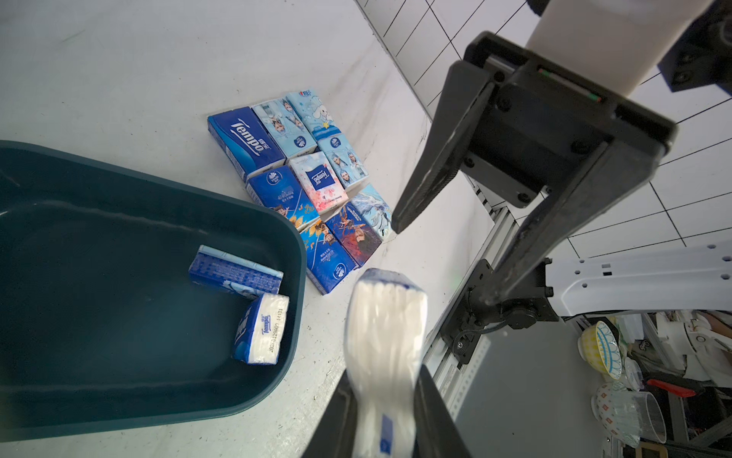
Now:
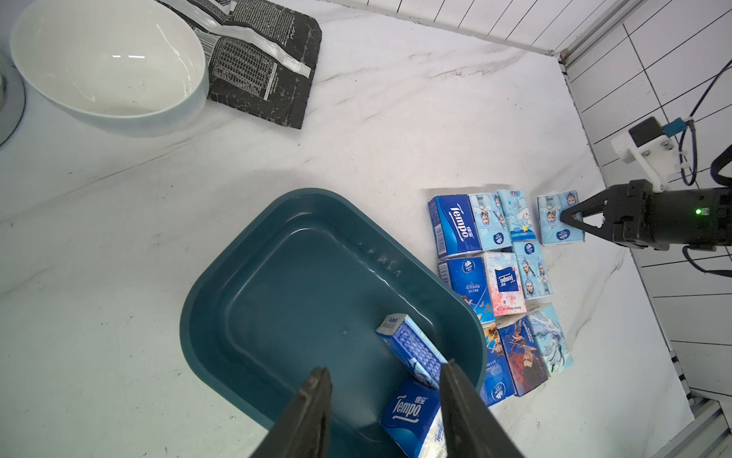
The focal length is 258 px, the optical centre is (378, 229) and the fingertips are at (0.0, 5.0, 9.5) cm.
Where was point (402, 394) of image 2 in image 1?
[240, 320]
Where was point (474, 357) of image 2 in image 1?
[295, 251]
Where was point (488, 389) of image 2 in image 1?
[329, 274]
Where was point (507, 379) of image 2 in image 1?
[345, 258]
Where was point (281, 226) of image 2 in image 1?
out of view
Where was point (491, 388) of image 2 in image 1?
[331, 272]
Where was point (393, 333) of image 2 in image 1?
[190, 270]
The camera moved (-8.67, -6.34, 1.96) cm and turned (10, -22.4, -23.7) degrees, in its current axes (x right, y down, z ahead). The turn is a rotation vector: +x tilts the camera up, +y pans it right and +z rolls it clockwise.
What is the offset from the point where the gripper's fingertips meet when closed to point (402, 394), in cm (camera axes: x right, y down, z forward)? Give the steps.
Same point in image 1: (240, 320)
Lens distortion: small
Corrected for the turn = (240, 320) rotated by (-10, 22.4, 23.7) degrees = (315, 316)
Parallax in x = 315 - 402 = -87 px
Pixels from centre = 315 - 378 = -63 px
Depth = (focal length * move right - pixels from centre * move ahead) / parallax = (258 * (-8.67) - (-63) * 1.96) / (-87) = (-2236.86 - (-123.48)) / (-87) = -2113.38 / (-87) = 24.3 cm
Right of the camera: about 2.3 cm
Down from the camera: about 14.5 cm
From the fingertips = (right, down, depth) - fingertips = (2.3, 14.5, 24.3) - (0.0, 5.0, 9.5) = (2.3, 9.5, 14.8) cm
Between the fingers? no
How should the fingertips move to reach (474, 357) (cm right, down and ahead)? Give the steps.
Same point in image 1: (295, 251)
Lens distortion: small
Corrected for the turn = (295, 251) rotated by (-10, 22.4, 23.7) degrees = (385, 280)
Parallax in x = 385 - 474 = -89 px
Pixels from centre = 385 - 378 = 7 px
Depth = (focal length * move right - pixels from centre * move ahead) / parallax = (258 * (-8.67) - 7 * 1.96) / (-89) = (-2236.86 - 13.72) / (-89) = -2250.58 / (-89) = 25.3 cm
Right of the camera: about 9.4 cm
Down from the camera: about 11.7 cm
From the fingertips = (right, down, depth) - fingertips = (9.4, 11.7, 25.3) - (0.0, 5.0, 9.5) = (9.4, 6.7, 15.8) cm
Between the fingers? no
